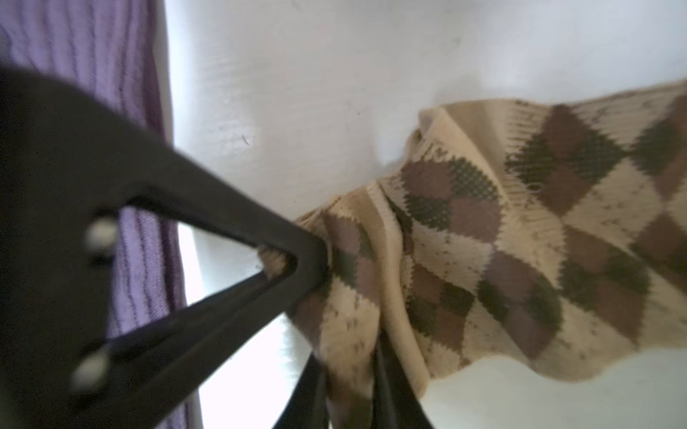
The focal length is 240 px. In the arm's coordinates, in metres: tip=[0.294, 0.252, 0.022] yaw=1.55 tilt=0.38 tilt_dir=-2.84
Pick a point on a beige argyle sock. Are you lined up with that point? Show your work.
Beige argyle sock: pixel (521, 241)
Spot straight below the gripper: (346, 346)
Offset right in the picture ≈ 0.061 m
Offset up in the picture ≈ 0.040 m
Picture right, in the arm's axes = (cos(yaw), sin(yaw)) = (cos(1.55), sin(1.55)) = (0.021, 1.000)
Picture up, in the arm's axes = (-sin(yaw), cos(yaw)) = (-1.000, 0.021)
Move = offset right * picture right + offset up * picture up = 0.061 * (0.021, 1.000) + 0.040 * (-1.000, 0.021) = (-0.039, 0.062) m
Goal = tip + move = (0.294, 0.252) + (-0.039, 0.062) = (0.255, 0.314) m
Distance to move = sqrt((-0.039)^2 + 0.062^2) = 0.073 m
Lined up (within 0.02 m)? 0.073 >= 0.02, so no
